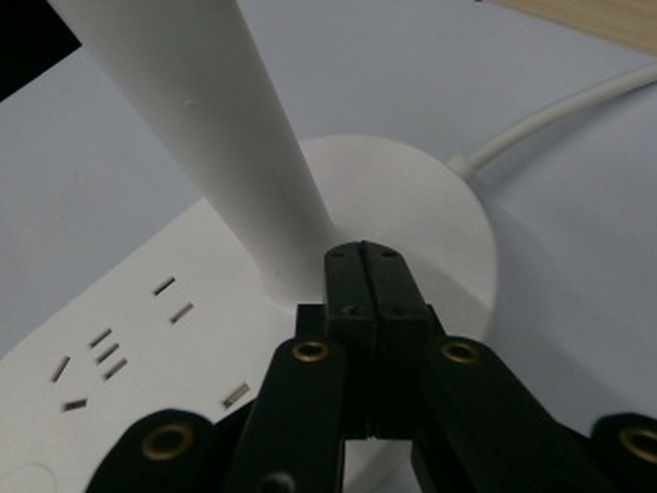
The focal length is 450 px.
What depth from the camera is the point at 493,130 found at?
6.91 inches

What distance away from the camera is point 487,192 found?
0.162 m

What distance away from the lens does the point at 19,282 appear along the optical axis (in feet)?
0.656

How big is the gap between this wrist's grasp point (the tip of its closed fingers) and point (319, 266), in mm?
19

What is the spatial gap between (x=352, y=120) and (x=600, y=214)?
0.104 metres

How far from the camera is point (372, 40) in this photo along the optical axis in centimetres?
22.4

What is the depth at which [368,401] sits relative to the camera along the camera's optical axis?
0.075 m

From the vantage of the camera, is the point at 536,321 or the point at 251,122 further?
the point at 536,321

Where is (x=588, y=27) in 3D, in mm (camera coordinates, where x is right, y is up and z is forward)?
(121, 102, 211)

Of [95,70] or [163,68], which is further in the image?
[95,70]

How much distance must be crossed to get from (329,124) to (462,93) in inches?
2.29

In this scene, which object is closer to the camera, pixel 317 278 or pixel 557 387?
pixel 317 278

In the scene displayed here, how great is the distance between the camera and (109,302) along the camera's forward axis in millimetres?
140

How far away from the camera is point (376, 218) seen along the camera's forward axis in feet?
0.429

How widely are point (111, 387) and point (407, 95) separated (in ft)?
0.529

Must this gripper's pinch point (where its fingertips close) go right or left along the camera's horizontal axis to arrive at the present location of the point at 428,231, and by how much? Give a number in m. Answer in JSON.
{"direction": "right", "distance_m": 0.022}

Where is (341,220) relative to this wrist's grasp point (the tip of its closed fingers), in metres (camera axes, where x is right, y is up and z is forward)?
(-0.001, 0.014, 0.021)

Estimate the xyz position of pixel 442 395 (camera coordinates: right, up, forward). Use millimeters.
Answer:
(16, -20, 62)

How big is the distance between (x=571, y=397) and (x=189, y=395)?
10.2 centimetres

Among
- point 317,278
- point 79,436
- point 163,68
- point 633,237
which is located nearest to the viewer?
point 163,68

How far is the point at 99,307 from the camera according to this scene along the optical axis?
0.140m

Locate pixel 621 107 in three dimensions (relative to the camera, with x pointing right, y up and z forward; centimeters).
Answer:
(10.7, 5.1, 16.6)

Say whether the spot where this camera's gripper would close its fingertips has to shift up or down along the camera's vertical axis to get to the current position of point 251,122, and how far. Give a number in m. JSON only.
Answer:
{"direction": "up", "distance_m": 0.028}

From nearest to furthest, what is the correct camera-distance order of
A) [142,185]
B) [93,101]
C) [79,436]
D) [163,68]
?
[163,68] → [79,436] → [142,185] → [93,101]

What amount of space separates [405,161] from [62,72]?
27.2 cm

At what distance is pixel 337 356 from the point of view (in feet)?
0.220
